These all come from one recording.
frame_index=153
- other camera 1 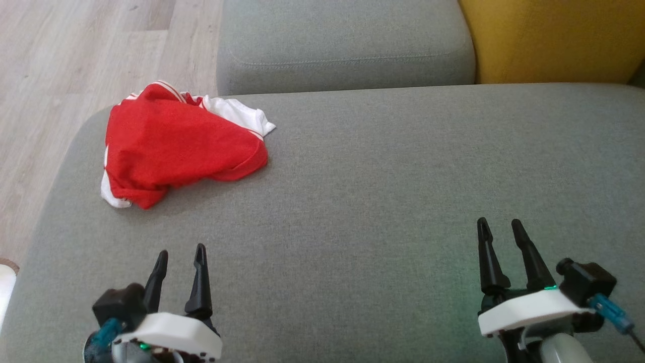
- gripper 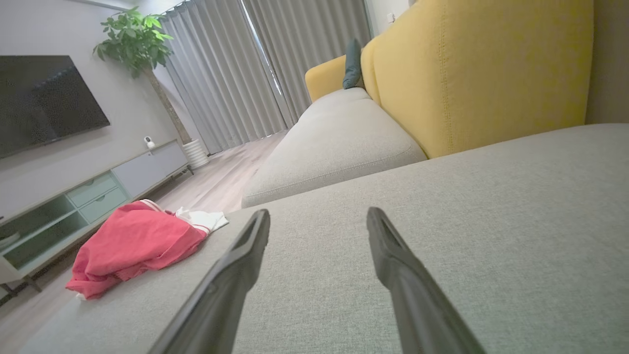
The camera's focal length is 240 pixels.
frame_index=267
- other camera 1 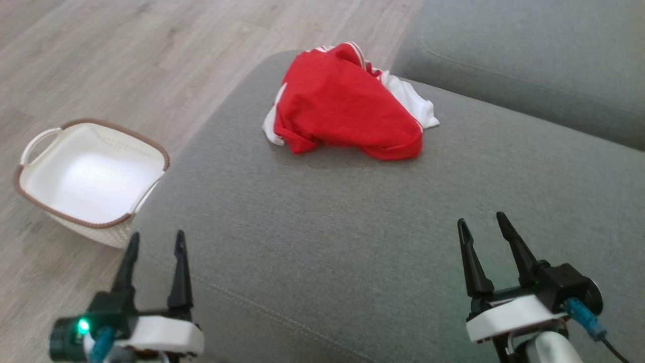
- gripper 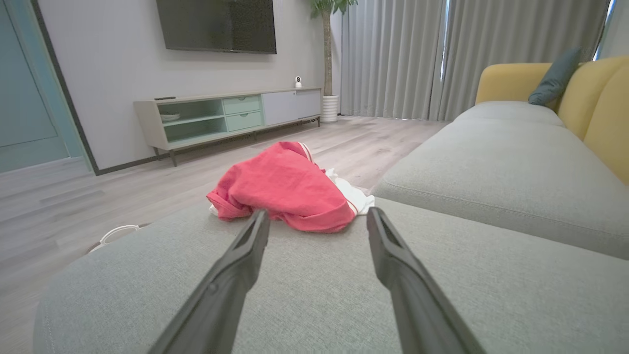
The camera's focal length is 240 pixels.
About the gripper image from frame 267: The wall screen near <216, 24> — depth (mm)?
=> It's 2156 millimeters away.
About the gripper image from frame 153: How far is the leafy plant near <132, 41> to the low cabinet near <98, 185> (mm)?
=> About 1787 millimeters, straight-line.
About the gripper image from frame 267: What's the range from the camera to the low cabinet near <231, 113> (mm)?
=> Looks like 2216 millimeters.
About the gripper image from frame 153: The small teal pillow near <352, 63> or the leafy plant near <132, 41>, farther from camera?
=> It's the leafy plant.
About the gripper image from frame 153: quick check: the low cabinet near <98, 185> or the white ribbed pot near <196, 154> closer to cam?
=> The low cabinet is in front.
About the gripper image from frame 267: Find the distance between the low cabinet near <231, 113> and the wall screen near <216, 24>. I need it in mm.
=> roughly 809 millimeters
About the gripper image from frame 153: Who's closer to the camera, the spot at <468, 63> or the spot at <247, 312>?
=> That's the spot at <247, 312>.
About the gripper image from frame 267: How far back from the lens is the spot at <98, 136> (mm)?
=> Looks like 1781 millimeters.
